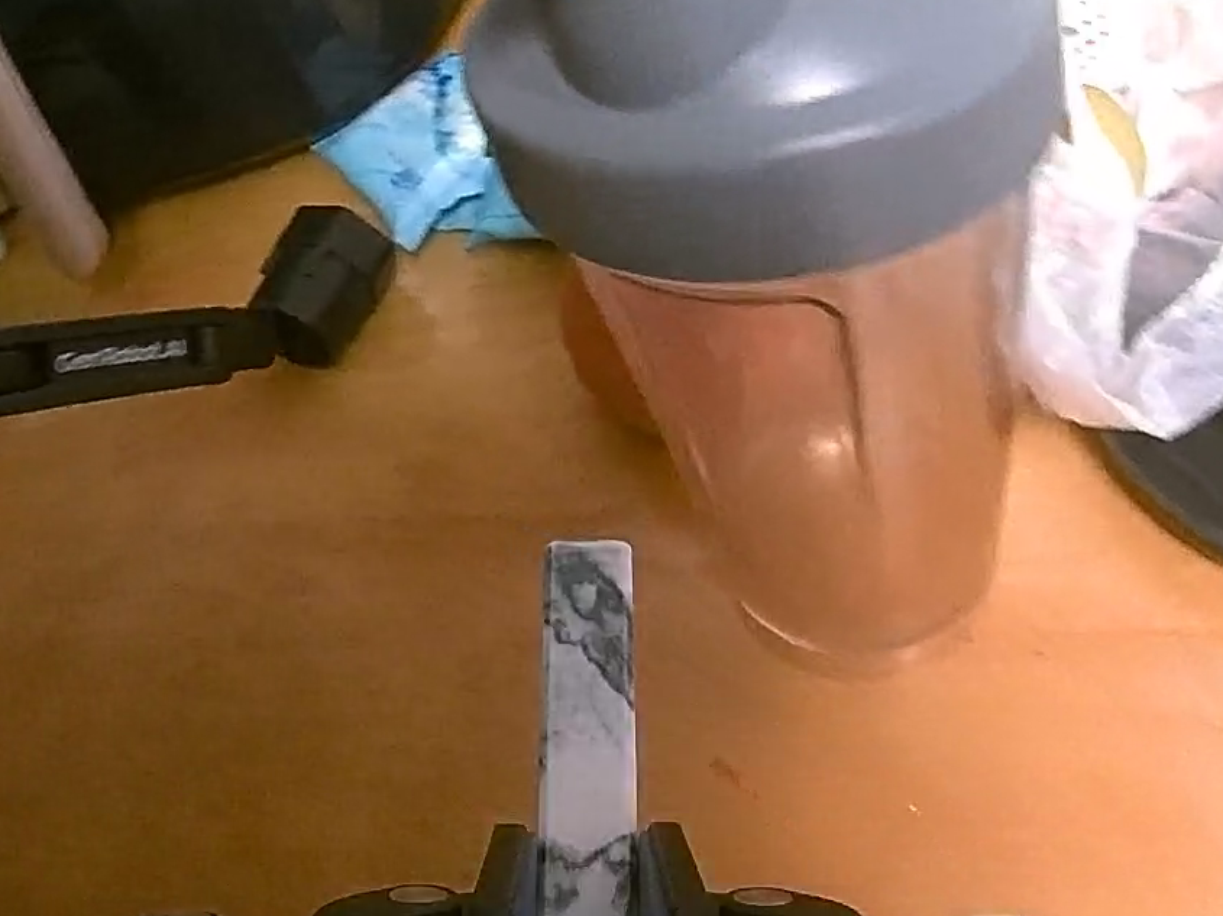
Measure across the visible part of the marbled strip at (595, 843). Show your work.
Physical size ≈ 1.1 cm
Edge pixels: (535, 841), (634, 845)
Apparent size = √((634 - 535)² + (845 - 841)²) = 99 px
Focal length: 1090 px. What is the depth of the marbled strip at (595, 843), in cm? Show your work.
Depth = focal length · physical size / apparent size = 1090 · 1.1 / 99 = 12.1 cm
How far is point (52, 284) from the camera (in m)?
0.487
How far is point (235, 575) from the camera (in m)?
0.348
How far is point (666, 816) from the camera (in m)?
0.266
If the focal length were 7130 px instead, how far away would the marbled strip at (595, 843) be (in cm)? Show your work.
Depth = focal length · physical size / apparent size = 7130 · 1.1 / 99 = 79.2 cm
